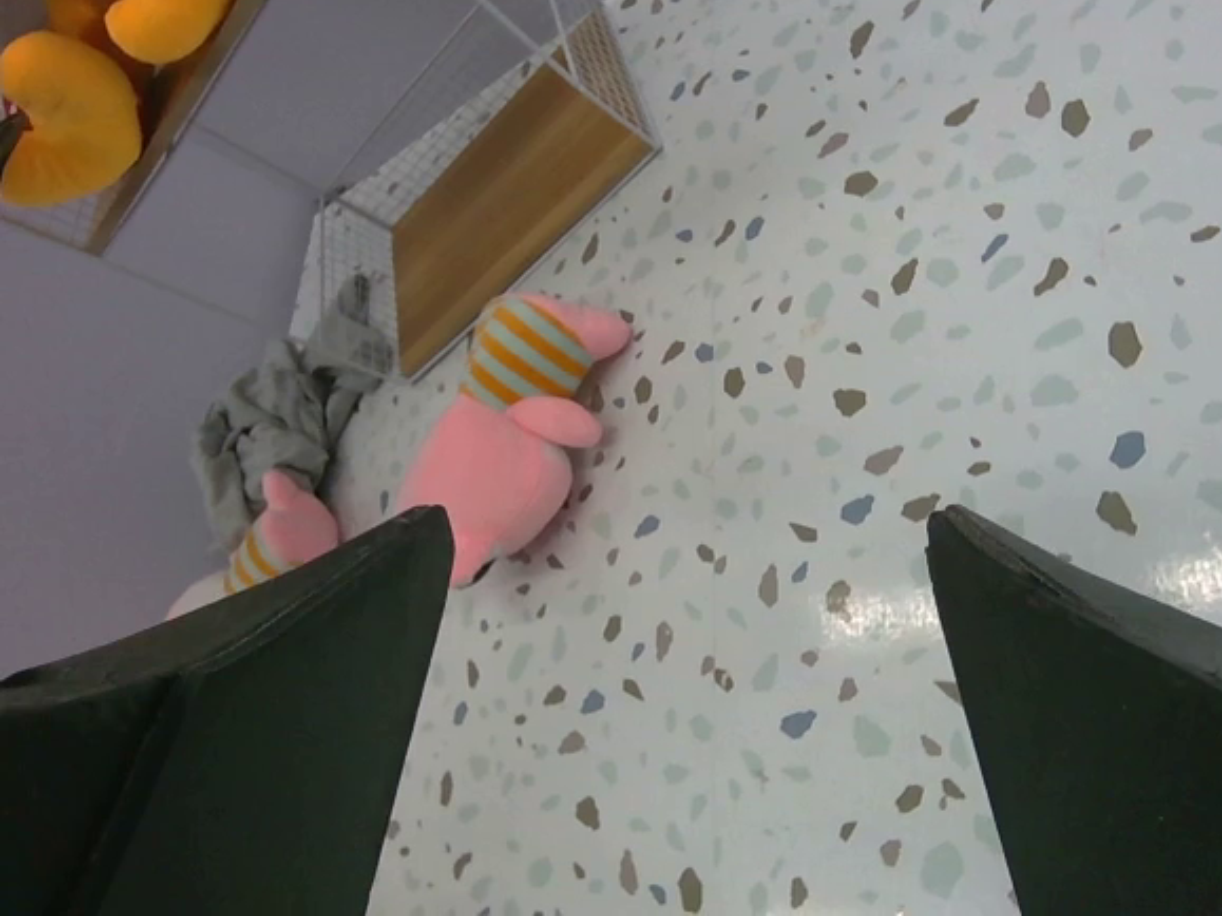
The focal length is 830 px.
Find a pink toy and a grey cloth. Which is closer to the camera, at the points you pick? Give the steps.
Pink toy: at (494, 467), depth: about 47.6 cm
Grey cloth: at (283, 414), depth: about 73.7 cm
Comparison: 47.6 < 73.7
Closer: pink toy
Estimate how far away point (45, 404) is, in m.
0.739
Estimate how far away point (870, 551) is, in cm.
38.5
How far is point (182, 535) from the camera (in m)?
0.803
